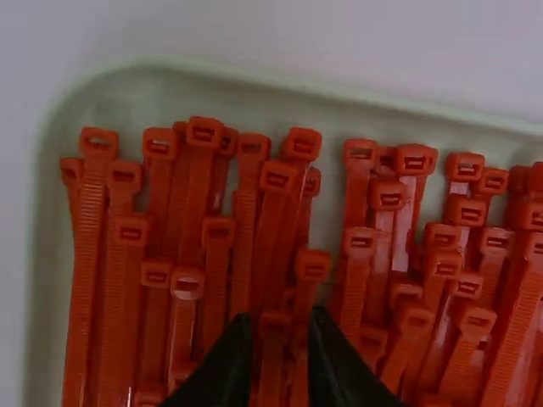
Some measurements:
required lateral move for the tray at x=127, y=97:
Left.
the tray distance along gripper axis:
3 cm.
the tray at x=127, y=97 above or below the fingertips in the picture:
Above.
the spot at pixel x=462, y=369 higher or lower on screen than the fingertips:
Lower.
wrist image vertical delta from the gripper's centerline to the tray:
Up: 6 cm.
